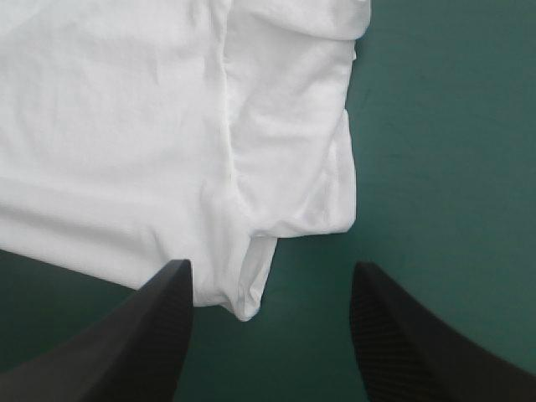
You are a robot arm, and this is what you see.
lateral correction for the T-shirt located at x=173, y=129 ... left
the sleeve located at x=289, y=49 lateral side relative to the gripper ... right
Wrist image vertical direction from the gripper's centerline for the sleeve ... up
